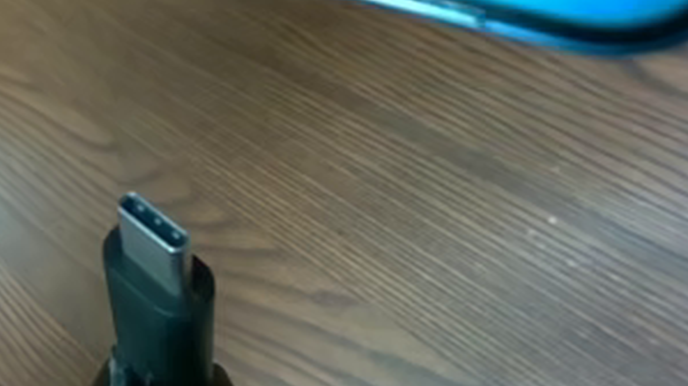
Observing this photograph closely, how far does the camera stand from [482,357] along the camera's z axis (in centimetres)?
36.1

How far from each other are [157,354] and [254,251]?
1.071ft

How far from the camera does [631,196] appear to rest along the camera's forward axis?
0.345m

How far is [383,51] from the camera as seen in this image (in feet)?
1.289

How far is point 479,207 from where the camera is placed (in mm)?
368

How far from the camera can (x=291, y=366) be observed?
39.5 cm

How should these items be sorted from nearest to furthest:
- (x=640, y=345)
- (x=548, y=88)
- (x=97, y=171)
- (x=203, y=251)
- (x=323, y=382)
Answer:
1. (x=640, y=345)
2. (x=548, y=88)
3. (x=323, y=382)
4. (x=203, y=251)
5. (x=97, y=171)

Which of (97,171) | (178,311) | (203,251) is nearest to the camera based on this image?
(178,311)

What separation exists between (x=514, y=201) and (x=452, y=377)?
0.085m

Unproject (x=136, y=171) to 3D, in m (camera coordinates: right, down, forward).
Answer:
(-0.127, -0.013, 0.447)

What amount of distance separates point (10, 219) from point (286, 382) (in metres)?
0.231

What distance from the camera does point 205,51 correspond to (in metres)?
0.436

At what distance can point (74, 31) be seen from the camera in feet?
1.578

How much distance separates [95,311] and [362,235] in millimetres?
180

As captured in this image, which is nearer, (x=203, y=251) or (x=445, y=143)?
(x=445, y=143)

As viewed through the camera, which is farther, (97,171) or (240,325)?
(97,171)

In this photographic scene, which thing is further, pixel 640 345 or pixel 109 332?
pixel 109 332

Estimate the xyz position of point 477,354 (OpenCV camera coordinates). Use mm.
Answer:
(57, 72, 362)

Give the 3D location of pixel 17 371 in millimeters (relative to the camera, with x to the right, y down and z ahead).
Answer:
(-213, 119, 469)

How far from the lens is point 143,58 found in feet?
1.493

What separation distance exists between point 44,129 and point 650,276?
363mm

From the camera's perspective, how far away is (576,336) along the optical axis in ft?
1.141
